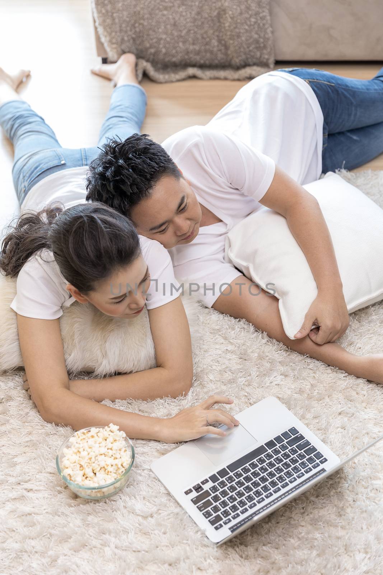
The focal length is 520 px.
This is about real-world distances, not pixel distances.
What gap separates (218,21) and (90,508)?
2.11 metres

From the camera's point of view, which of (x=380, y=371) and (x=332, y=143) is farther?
(x=332, y=143)

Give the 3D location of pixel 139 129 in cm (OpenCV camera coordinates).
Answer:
(-20, -62, 202)

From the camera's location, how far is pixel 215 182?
4.61 ft

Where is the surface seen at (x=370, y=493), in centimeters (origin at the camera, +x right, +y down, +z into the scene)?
(35, 40, 101)

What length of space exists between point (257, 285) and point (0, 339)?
2.21 feet

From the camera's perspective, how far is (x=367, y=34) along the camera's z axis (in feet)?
7.98

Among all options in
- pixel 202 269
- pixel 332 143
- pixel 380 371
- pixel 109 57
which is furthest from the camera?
pixel 109 57

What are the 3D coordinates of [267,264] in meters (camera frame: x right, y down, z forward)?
(0.20, -0.06, 1.37)

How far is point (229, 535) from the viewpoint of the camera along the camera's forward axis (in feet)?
2.97

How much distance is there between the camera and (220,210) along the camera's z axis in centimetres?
146

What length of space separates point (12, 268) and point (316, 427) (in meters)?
0.78

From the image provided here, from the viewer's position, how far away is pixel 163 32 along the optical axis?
7.62 ft

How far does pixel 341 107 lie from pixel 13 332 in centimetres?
126

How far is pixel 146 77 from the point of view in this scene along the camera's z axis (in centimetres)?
250

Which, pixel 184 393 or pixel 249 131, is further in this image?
pixel 249 131

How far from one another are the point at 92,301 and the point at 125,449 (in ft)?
1.02

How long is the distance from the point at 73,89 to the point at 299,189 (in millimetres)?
1509

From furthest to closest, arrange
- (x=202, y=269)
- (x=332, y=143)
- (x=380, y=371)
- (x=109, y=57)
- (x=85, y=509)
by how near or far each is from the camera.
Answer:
1. (x=109, y=57)
2. (x=332, y=143)
3. (x=202, y=269)
4. (x=380, y=371)
5. (x=85, y=509)

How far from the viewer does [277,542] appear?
94 cm

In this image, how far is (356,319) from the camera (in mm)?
1413

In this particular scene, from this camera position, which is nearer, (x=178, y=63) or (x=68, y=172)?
(x=68, y=172)

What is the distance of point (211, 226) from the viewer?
1.48 metres
